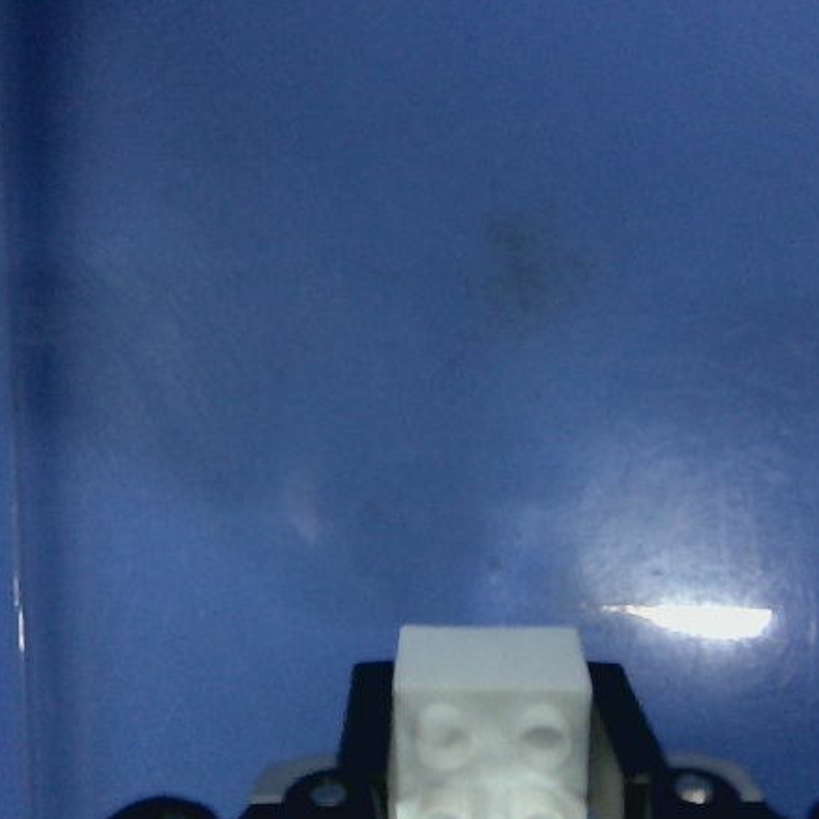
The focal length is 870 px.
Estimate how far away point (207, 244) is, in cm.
18.5
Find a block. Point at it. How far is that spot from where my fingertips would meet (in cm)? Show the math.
Where the fingertips would meet: pixel (495, 708), depth: about 16.0 cm
Block: pixel (491, 701), depth: about 13.5 cm
Forward = object depth - fingertip depth = 13.5 - 16.0 = -2.5 cm
Right of the fingertips: about -0.3 cm
Down from the fingertips: about -1.0 cm
Total distance = sqrt(forward^2 + right^2 + down^2) = sqrt((-2.5)^2 + (-0.3)^2 + (-1.0)^2) = 2.7 cm
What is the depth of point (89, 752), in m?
0.20
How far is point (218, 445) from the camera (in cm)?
19.1
